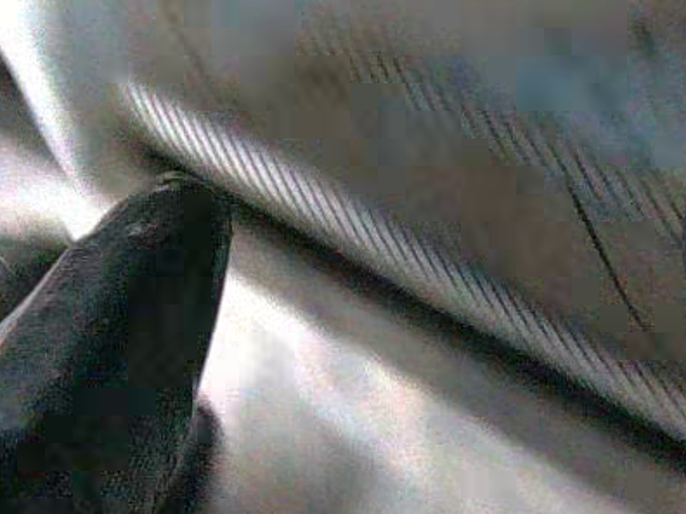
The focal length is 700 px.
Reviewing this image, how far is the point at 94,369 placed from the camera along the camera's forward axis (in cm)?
6.4

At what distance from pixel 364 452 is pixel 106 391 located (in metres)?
0.527

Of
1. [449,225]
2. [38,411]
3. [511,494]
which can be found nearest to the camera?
[38,411]

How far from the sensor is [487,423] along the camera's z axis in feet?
1.811

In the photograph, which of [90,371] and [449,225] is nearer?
[90,371]

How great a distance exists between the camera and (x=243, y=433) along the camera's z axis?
600 mm

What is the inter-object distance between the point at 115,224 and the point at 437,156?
0.123 meters

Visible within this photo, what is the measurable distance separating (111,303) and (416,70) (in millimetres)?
130

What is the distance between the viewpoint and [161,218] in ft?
0.264

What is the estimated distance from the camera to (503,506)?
53.7 centimetres

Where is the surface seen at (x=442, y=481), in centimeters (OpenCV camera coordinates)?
(7.7, 17.0, 55.2)

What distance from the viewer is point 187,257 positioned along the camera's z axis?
82 mm

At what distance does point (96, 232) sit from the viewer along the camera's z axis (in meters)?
0.078

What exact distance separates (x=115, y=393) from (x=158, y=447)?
0.014 metres

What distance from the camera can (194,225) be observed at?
0.085 meters

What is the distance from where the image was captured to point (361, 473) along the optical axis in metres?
0.570

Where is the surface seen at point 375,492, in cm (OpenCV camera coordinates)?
(2.6, 18.0, 56.5)

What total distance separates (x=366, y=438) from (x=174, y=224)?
1.693 feet

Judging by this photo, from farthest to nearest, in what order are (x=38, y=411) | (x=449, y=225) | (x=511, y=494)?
(x=511, y=494) → (x=449, y=225) → (x=38, y=411)

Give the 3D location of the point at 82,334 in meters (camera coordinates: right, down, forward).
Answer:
(-0.022, 0.007, 0.064)

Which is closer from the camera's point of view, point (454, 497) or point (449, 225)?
point (449, 225)

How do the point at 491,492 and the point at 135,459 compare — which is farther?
the point at 491,492
